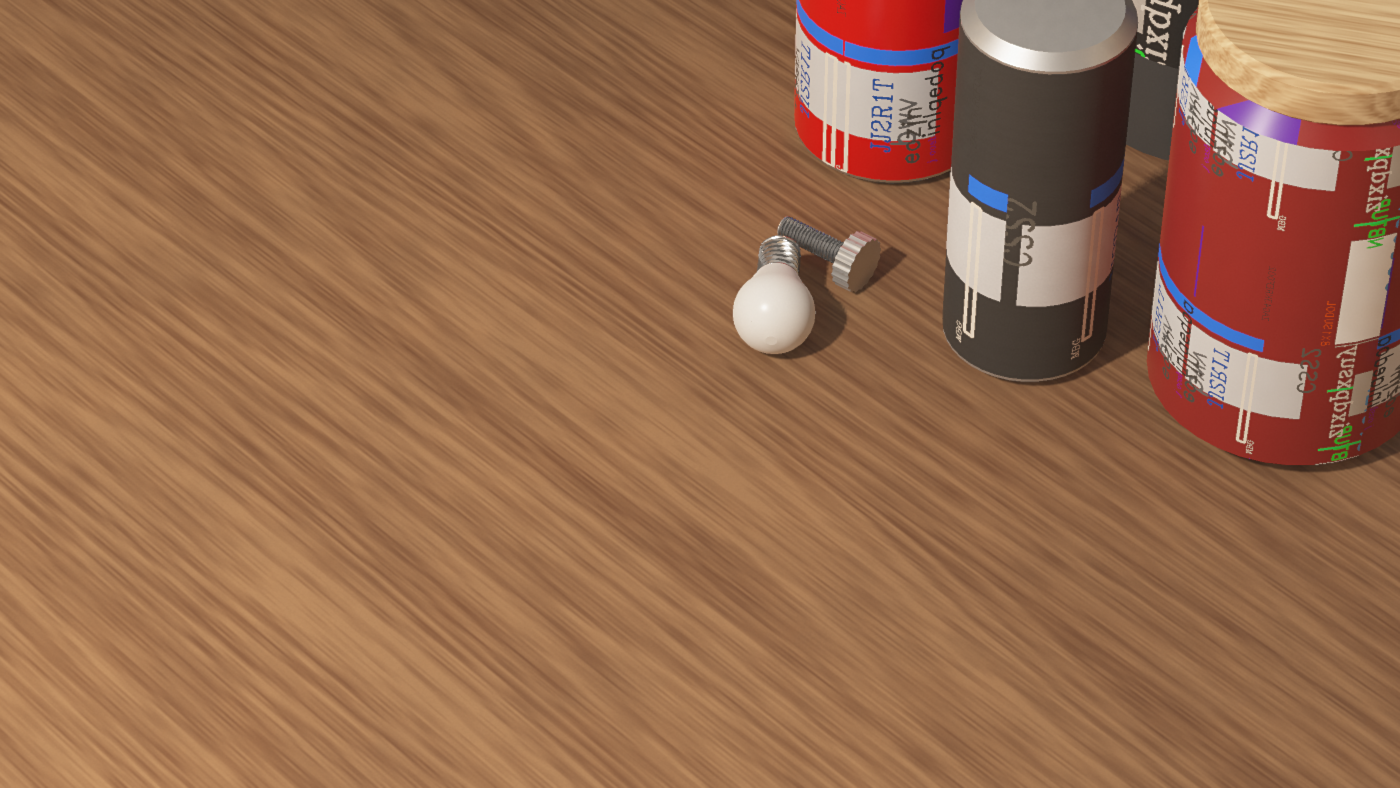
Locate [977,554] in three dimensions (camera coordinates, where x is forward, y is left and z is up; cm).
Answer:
(110.7, -8.4, -4.9)

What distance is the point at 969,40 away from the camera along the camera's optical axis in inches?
42.56

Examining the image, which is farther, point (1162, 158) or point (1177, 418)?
point (1162, 158)

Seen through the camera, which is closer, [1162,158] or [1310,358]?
[1310,358]

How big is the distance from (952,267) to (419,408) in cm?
17.4

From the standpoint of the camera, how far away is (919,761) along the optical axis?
1.05 metres

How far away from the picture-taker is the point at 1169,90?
1.22m

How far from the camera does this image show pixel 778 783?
1.04 m

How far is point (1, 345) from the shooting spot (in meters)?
1.18

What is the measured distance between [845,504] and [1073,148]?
13.1 centimetres

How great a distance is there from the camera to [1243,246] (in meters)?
1.07

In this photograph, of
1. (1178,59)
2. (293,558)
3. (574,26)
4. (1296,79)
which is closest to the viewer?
(1296,79)

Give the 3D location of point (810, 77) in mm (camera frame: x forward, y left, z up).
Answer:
(1215, -37, 106)

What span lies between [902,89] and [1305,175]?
0.19 m

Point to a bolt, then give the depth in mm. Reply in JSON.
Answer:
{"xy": [844, 256], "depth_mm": 1181}

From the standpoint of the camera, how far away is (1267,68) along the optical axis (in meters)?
1.03

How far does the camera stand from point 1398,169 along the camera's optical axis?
1.05 metres

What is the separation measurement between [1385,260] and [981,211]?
125 millimetres
